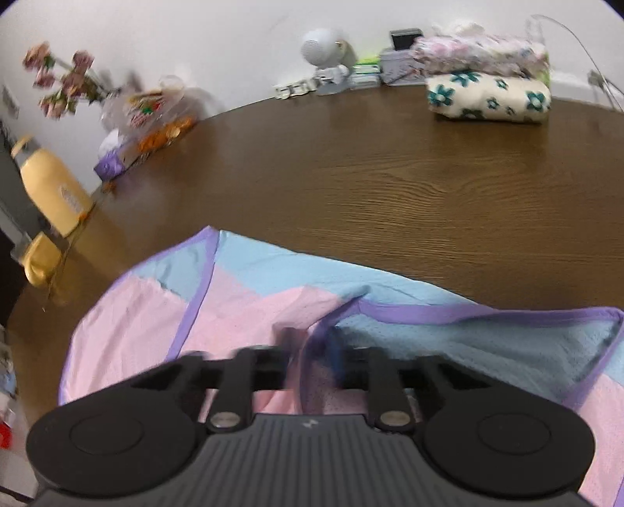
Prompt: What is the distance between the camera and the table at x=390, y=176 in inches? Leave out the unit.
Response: 9.9

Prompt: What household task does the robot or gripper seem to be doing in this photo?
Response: folding laundry

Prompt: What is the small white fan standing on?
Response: the brown table

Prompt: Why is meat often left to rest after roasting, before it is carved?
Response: to keep it juicy

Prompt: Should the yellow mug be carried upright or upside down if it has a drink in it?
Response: upright

